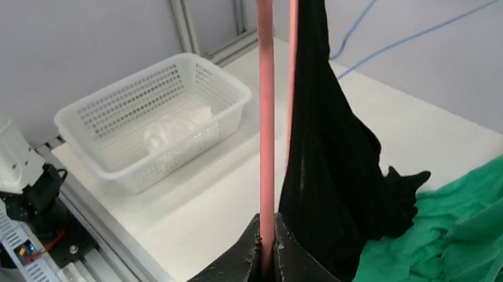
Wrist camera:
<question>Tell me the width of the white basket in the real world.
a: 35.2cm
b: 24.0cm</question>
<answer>a</answer>
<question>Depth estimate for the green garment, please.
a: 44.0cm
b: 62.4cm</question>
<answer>a</answer>
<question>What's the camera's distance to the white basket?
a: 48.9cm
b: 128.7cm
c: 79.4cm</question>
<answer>c</answer>
